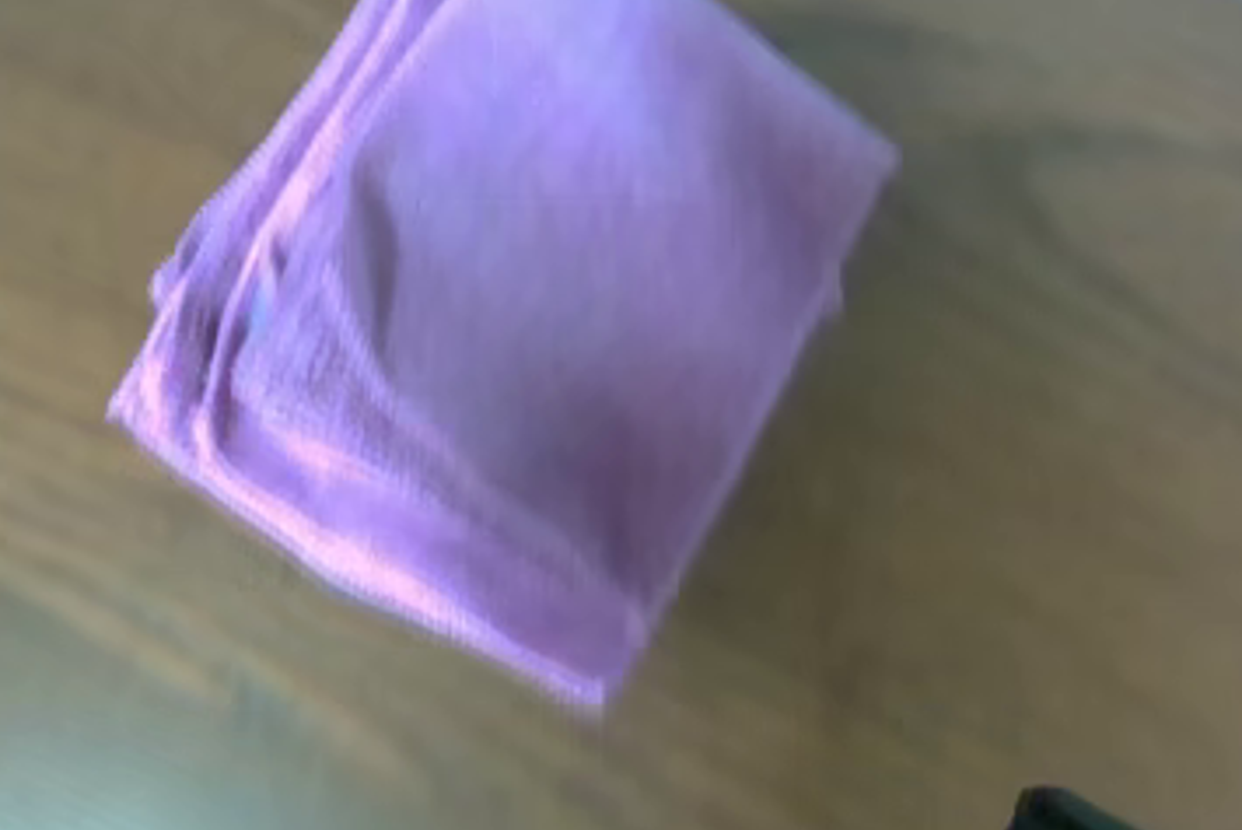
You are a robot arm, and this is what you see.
Edge to edge, how wide is the purple cloth in centimeters?
15.0
How far off is the purple cloth from whoever took this picture in centimeters?
27.4
